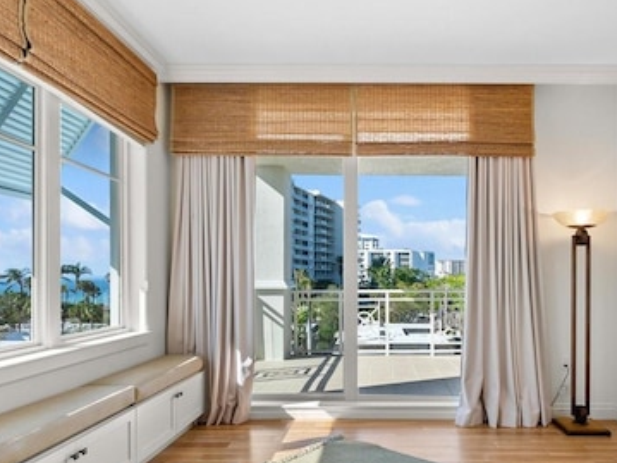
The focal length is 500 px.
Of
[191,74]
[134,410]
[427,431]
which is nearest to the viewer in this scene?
[134,410]

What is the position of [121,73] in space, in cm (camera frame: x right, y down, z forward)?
(-113, -97, 353)

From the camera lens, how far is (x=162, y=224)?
13.8 ft

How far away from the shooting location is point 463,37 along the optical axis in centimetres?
329

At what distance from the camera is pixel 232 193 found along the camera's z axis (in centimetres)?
415

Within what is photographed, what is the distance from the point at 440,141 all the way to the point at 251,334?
2126 millimetres

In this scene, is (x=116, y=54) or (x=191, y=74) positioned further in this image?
(x=191, y=74)

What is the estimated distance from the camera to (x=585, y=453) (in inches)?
113

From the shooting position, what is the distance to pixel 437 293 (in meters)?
4.11

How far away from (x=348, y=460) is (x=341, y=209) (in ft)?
6.56

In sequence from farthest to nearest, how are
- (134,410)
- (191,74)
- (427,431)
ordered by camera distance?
(191,74)
(427,431)
(134,410)

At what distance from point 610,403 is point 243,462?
2813 millimetres

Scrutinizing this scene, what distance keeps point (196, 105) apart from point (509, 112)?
2419 mm

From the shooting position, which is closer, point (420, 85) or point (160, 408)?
point (160, 408)

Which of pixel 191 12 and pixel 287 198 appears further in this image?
pixel 287 198

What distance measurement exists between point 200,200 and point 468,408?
2634mm

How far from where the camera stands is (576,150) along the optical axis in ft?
12.4

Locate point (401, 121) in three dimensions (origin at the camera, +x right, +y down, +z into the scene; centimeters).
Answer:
(74, -84, 393)

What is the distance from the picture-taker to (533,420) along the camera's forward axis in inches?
137

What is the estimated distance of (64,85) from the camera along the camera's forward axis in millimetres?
2970

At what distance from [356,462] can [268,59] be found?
2.85 metres

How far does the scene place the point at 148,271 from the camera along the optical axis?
3926 millimetres

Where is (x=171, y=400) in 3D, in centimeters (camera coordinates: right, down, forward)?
(-88, 112, 344)
